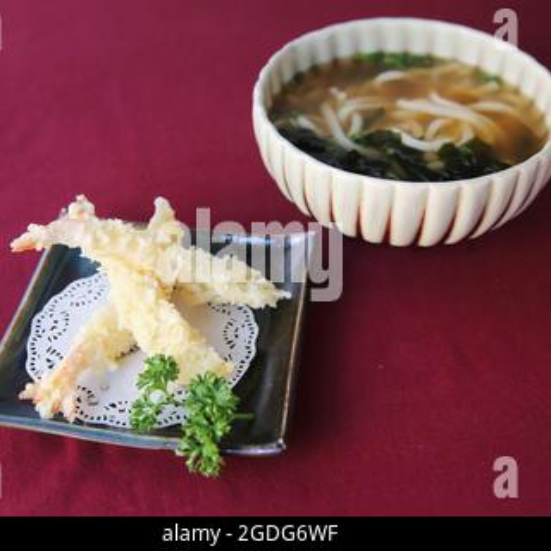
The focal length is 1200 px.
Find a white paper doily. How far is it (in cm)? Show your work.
Position in the image: (121, 381)
Endpoints: (26, 355), (253, 346)
Span in pixels = sqrt((253 - 26)^2 + (355 - 346)^2) = 227 px
Actual span: about 11.7 cm
Distance = focal length * actual span / span in pixels = 1200 * 11.7 / 227 = 61.9 cm
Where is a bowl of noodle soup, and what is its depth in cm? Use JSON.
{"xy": [408, 128], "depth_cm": 70.2}
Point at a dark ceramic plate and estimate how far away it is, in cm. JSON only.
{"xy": [252, 384], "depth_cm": 59.3}
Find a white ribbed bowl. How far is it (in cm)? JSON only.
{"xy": [398, 197], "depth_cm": 61.1}
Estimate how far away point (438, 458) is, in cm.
57.2
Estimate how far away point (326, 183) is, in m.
0.624
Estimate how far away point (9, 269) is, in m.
0.676
